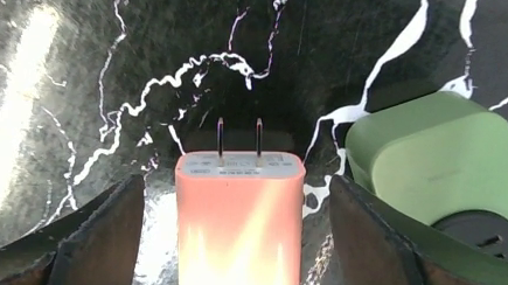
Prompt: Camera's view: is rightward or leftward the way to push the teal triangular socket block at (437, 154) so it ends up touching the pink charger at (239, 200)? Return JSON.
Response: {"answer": "leftward"}

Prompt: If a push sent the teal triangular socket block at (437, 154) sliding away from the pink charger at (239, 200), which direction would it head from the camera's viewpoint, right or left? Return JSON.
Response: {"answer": "right"}

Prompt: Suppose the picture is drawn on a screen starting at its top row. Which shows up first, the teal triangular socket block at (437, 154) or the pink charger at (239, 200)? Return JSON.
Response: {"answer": "the teal triangular socket block"}

